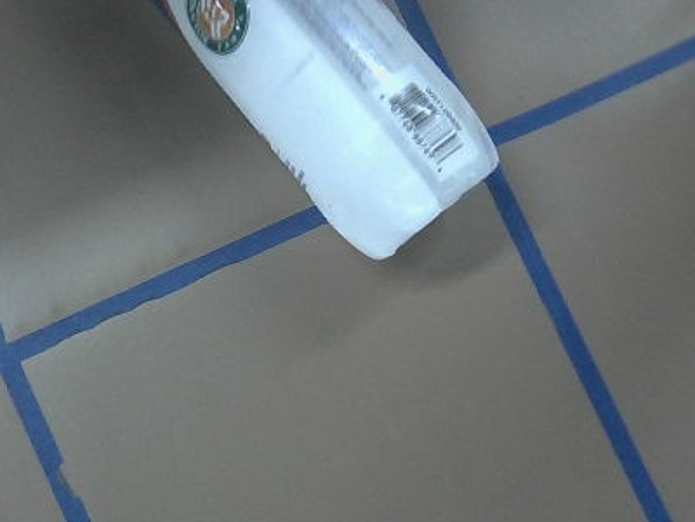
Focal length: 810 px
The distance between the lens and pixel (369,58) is 32.0 centimetres.
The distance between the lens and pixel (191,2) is 33.7 centimetres.
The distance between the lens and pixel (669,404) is 38.6 centimetres.
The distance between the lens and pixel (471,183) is 32.8 centimetres.
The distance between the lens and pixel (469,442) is 37.4 centimetres.
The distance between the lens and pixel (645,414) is 38.4 centimetres.
